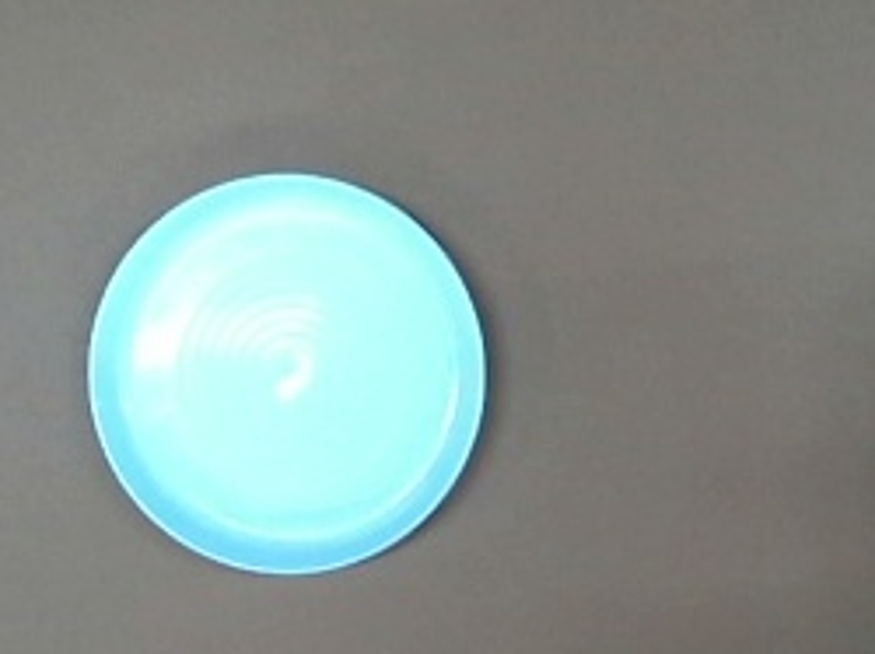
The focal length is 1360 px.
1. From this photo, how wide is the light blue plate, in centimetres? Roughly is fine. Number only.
19
